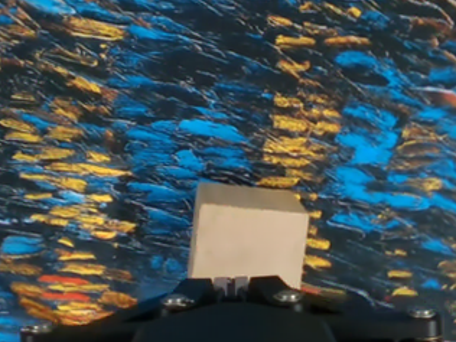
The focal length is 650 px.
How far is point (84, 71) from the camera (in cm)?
38.3
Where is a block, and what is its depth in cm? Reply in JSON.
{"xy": [248, 220], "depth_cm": 33.9}
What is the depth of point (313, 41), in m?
0.391
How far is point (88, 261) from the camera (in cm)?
39.4
